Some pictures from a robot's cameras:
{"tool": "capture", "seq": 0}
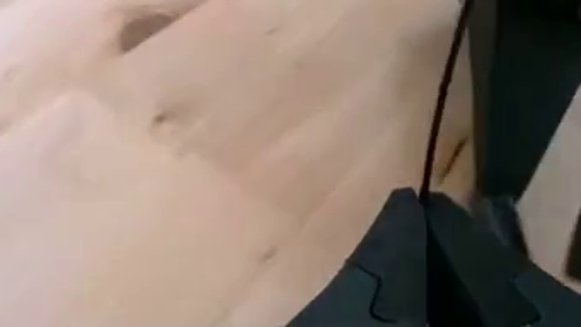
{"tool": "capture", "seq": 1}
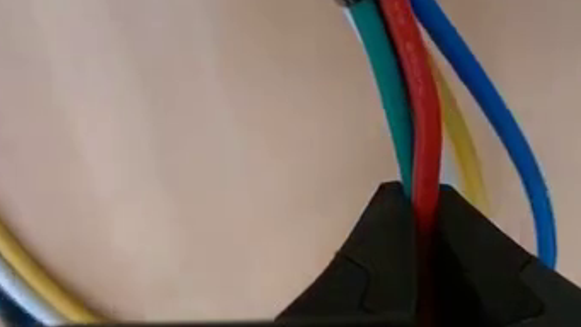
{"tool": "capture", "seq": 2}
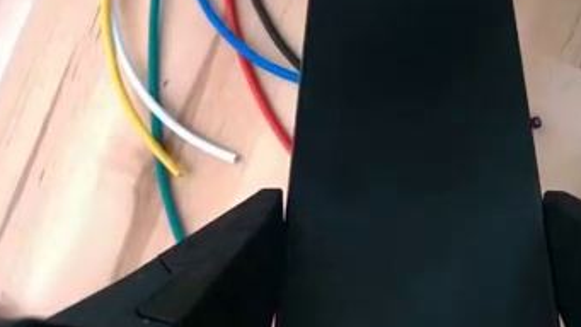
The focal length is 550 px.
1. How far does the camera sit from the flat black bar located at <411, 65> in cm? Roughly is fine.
About 11 cm.
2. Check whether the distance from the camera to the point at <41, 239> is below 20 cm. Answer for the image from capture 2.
no
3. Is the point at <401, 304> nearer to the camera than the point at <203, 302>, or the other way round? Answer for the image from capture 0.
The point at <401, 304>, it seems.
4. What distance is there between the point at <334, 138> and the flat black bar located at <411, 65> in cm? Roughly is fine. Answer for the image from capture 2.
Around 2 cm.
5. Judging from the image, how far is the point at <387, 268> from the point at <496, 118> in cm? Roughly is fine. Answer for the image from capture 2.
About 4 cm apart.
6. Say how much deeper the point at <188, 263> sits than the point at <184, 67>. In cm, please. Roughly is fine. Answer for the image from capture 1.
Around 3 cm deeper.
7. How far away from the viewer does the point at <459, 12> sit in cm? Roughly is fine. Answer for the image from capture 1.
Looks like 13 cm.
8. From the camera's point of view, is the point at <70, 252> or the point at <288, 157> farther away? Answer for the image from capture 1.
the point at <70, 252>
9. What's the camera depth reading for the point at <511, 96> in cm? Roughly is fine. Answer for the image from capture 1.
About 14 cm.
